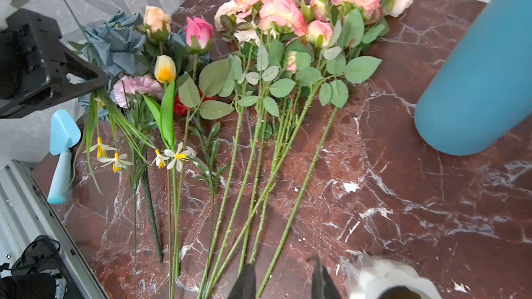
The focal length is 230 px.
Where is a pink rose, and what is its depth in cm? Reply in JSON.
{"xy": [279, 12], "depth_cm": 36.5}
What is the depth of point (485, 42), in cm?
19.1
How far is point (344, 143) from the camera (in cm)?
35.9
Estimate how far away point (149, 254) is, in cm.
36.7
